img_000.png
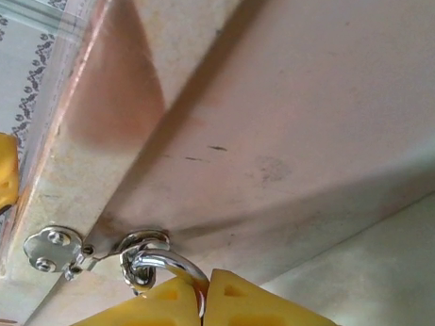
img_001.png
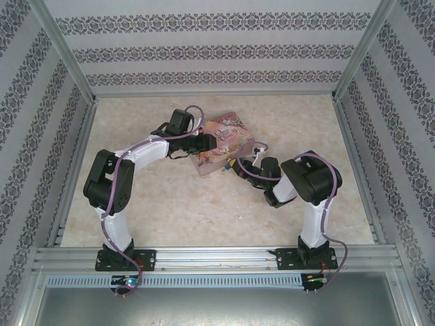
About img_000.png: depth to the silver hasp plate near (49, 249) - 3 inches
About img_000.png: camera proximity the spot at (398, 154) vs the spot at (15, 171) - the spot at (398, 154)
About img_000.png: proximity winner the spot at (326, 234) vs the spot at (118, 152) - the spot at (118, 152)
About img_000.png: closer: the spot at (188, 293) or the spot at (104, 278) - the spot at (188, 293)
